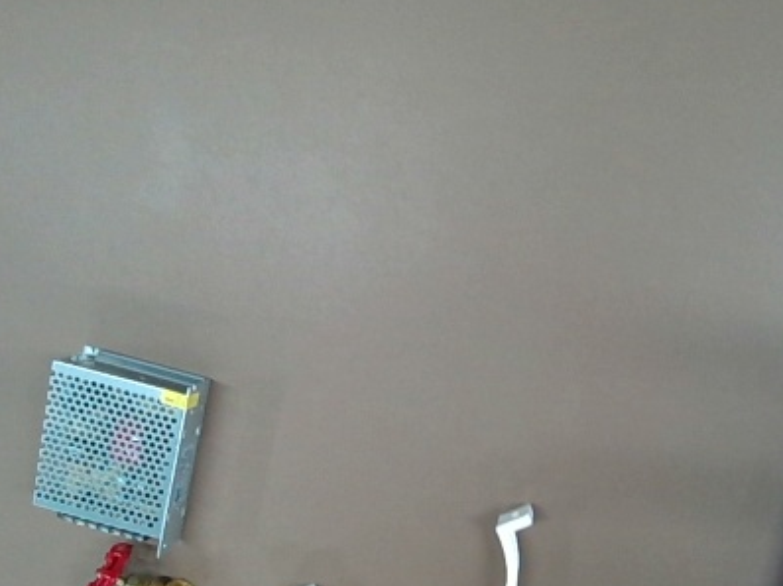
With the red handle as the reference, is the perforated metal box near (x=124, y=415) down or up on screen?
up

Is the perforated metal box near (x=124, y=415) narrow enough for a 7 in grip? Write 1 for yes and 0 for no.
1

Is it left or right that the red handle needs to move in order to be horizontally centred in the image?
right

